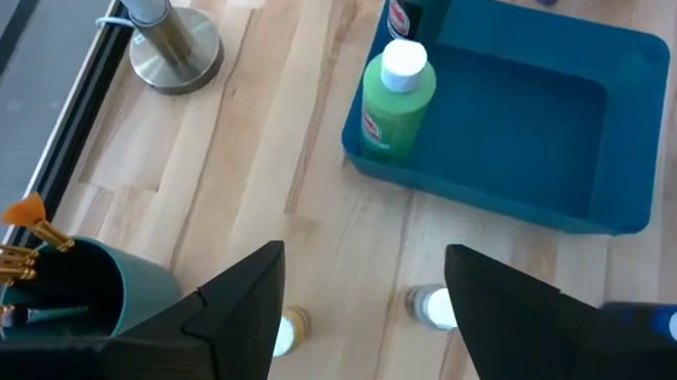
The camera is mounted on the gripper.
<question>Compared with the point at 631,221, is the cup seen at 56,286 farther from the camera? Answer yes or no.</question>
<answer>no</answer>
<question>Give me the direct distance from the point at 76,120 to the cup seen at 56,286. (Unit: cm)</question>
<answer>20.6 cm</answer>
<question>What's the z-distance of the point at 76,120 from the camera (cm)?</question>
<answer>40.5 cm</answer>
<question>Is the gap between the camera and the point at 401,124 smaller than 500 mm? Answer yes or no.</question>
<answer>yes</answer>
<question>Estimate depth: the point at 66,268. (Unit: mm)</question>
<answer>281 mm</answer>
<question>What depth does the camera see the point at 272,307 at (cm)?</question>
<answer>9.1 cm</answer>
